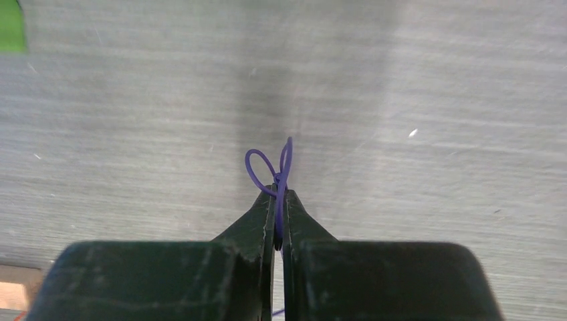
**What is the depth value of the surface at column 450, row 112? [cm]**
About 15.5 cm.

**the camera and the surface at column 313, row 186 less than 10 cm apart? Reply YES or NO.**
NO.

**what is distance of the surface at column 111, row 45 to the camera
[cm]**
About 14.9 cm.

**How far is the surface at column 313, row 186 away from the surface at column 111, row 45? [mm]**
About 133 mm.

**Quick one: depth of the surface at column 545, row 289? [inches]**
About 7.6 in.

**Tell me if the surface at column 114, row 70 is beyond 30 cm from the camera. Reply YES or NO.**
NO.

